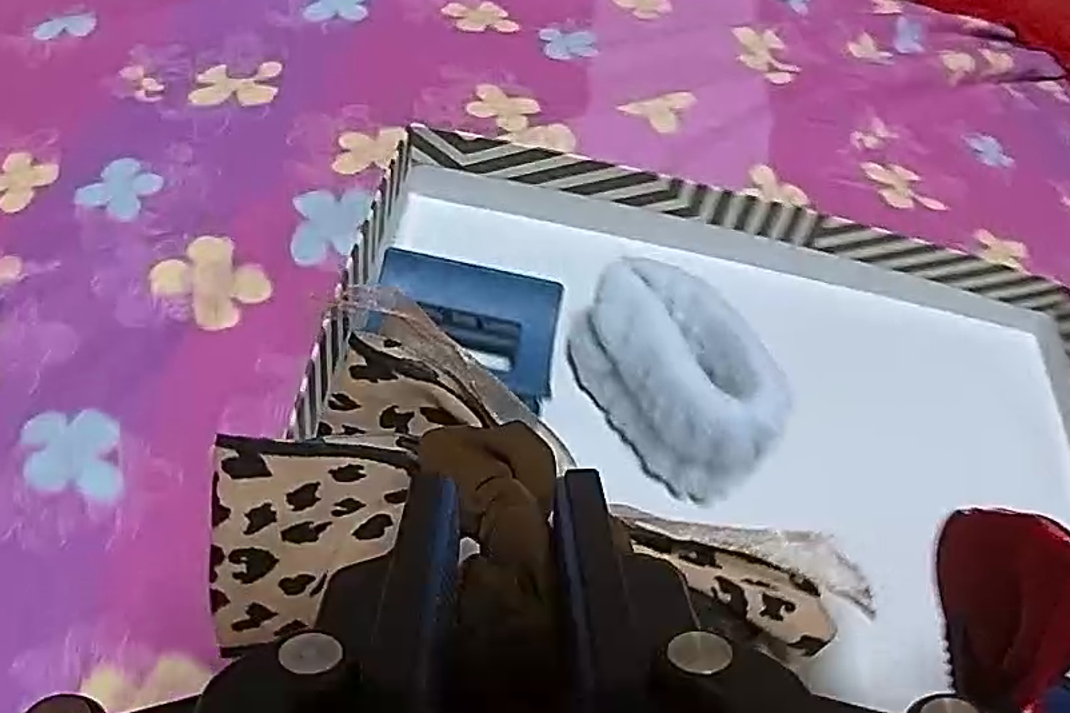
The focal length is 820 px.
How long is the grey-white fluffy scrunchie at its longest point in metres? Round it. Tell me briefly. Judging from the image, the grey-white fluffy scrunchie is about 0.08 meters long.
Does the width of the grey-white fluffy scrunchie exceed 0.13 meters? no
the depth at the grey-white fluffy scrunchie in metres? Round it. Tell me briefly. The camera is separated from the grey-white fluffy scrunchie by 0.25 meters.
